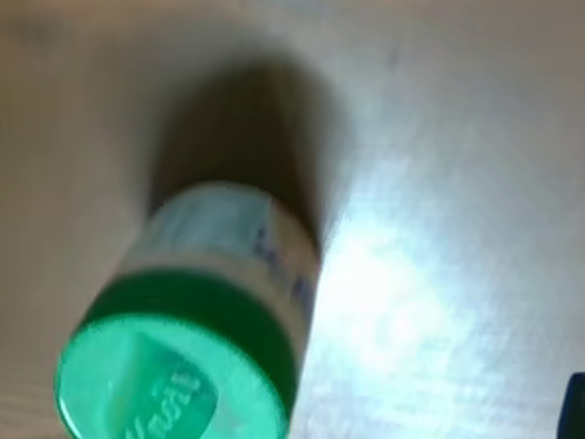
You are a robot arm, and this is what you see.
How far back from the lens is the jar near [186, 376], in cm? That's 15.9 cm.
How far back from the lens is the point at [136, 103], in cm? That's 21.8 cm.
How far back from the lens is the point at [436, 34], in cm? That's 19.6 cm.
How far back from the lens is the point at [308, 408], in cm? That's 26.8 cm.
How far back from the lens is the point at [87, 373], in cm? That's 16.1 cm.
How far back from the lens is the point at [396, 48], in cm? That's 19.9 cm.
